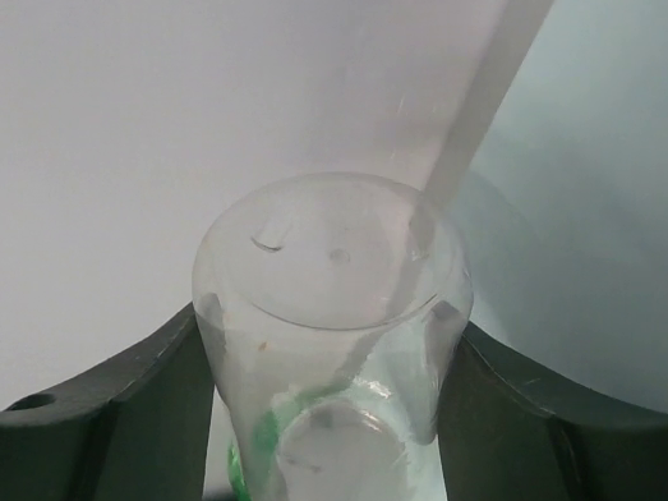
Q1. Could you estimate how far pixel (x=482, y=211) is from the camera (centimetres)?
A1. I'd say 14.5cm.

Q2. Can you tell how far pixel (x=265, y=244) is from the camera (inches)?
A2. Pixel (x=265, y=244) sits about 5.4in away.

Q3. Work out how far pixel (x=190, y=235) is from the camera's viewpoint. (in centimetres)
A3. Estimated at 20.1cm.

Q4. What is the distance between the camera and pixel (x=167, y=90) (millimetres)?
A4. 150mm, roughly.

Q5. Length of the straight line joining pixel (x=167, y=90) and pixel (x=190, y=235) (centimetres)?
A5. Straight line: 6.7cm.

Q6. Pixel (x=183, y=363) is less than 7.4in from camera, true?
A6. yes

